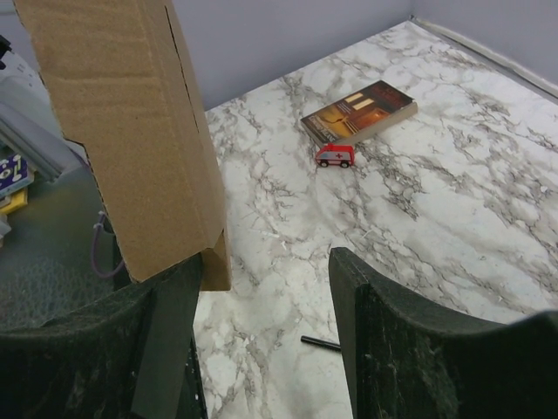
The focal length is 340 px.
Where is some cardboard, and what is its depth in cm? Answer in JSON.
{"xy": [152, 161], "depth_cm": 11.9}
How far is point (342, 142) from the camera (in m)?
0.644
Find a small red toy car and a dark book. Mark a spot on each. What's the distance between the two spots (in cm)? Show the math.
Small red toy car: pixel (332, 154), depth ≈ 61.6 cm
Dark book: pixel (378, 106), depth ≈ 67.6 cm
Offset across the image ≈ 14.5 cm
Depth offset = 67.6 − 61.6 = 6.0 cm
Distance = √(offset across the image² + depth offset²) = √(14.5² + 6.0²) = 15.7 cm
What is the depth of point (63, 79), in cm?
10.8
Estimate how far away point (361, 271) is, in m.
0.111
